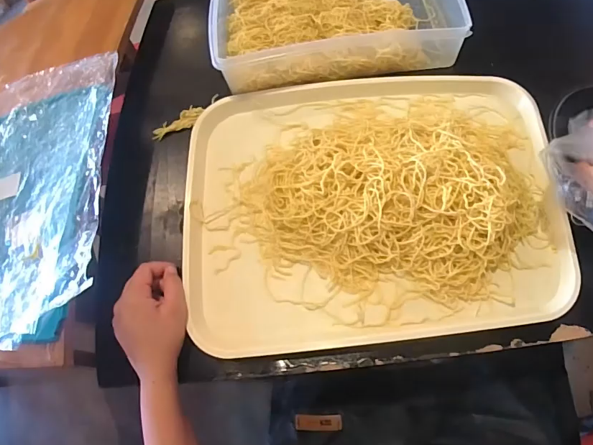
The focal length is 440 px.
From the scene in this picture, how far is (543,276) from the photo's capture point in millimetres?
405

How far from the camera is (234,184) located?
49.3cm

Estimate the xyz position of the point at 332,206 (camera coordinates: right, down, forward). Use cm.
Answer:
(3.5, -1.5, 43.0)

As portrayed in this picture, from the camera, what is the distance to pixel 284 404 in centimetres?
55.7

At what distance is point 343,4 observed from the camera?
21.50 inches

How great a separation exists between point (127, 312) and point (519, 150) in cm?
46.1

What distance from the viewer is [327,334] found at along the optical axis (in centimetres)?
41.9

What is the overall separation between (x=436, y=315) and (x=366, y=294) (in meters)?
0.073

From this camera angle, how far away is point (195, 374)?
0.437 m

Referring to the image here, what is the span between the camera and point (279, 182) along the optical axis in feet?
1.521

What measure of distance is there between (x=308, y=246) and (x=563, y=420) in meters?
0.393

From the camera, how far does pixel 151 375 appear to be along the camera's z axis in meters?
0.386

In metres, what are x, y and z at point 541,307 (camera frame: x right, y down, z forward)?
(0.248, 0.084, 0.394)

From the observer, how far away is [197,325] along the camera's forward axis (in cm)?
44.3

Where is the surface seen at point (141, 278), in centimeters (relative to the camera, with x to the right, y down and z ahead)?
(-16.0, 5.0, 42.9)
